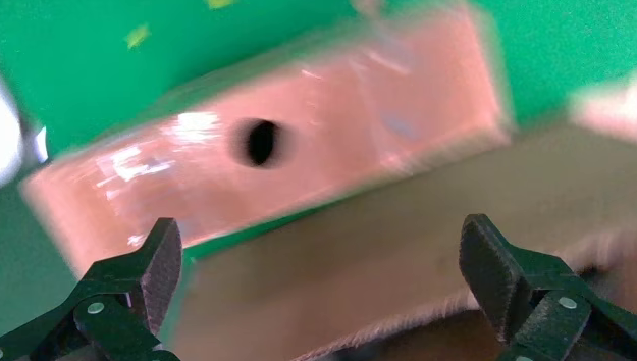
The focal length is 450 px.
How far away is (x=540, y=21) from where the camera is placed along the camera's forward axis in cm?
36.6

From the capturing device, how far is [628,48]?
374 millimetres

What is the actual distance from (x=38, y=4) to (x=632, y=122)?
1.642 ft

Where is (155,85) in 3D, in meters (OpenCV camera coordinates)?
(-0.137, -0.080, 0.369)

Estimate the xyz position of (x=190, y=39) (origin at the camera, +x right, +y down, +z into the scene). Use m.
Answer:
(-0.104, -0.113, 0.358)

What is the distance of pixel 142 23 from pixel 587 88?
36.8cm

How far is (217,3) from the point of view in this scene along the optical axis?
0.35m

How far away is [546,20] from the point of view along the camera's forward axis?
0.36 m

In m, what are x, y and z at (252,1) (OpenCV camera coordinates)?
(-0.052, -0.139, 0.350)

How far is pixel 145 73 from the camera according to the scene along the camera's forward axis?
0.37 metres

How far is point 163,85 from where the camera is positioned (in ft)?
1.21

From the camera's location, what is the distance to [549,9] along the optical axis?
36.3 cm

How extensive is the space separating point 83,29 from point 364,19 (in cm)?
22.5

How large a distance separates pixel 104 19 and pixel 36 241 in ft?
0.74

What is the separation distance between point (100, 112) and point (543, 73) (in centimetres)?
37.4

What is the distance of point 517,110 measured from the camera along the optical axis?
15.36 inches

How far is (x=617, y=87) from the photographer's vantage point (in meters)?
0.39

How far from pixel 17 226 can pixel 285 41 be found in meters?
0.31
